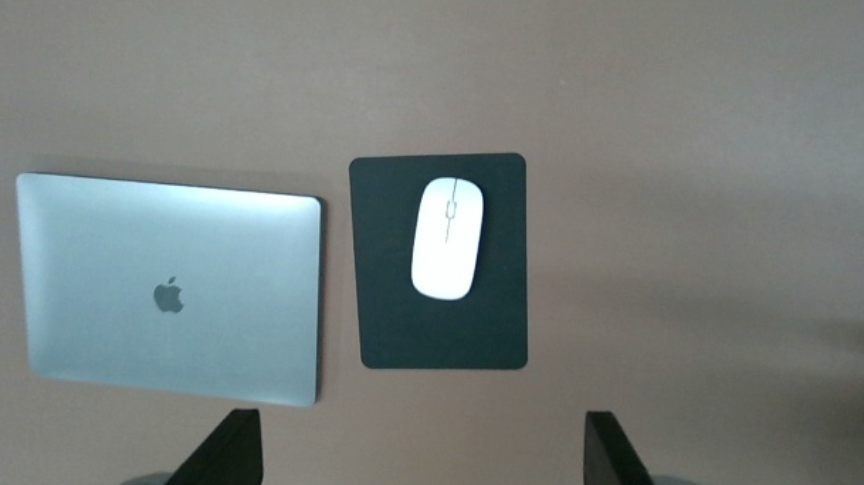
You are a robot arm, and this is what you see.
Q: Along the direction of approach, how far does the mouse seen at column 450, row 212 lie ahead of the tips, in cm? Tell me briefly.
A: About 33.2 centimetres along the axis.
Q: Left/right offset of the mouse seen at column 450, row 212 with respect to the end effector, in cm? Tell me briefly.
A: 0.4 centimetres to the right, more or less.
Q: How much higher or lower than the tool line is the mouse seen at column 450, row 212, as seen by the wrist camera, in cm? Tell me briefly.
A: Nudge it 5.1 centimetres up.
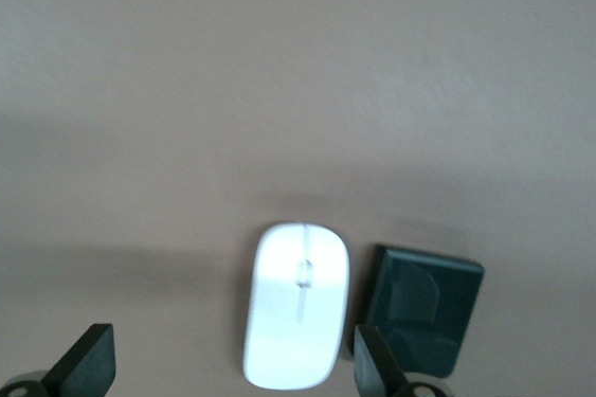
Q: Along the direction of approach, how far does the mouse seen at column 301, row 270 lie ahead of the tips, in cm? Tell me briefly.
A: About 7.2 centimetres along the axis.
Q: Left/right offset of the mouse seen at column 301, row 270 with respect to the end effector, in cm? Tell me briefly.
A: 3.3 centimetres to the right, more or less.
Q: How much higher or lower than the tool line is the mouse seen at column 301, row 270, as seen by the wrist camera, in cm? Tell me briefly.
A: Nudge it 1.3 centimetres up.
